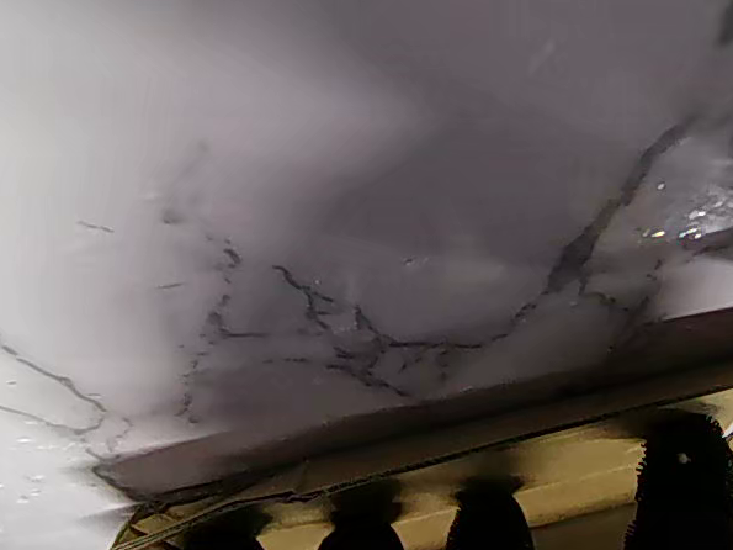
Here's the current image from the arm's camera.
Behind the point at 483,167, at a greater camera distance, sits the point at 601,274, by 2 centimeters.
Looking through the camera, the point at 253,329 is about 9 centimeters away.
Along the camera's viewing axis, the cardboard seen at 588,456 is 13 centimeters out.
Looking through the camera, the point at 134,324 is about 9 centimeters away.
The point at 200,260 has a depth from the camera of 8 centimeters.
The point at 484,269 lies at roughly 9 centimeters from the camera.
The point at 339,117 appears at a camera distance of 6 centimeters.
